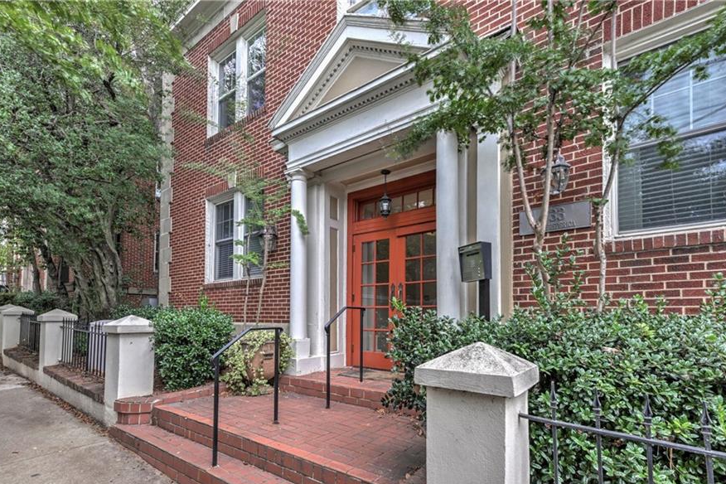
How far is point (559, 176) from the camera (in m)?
3.348
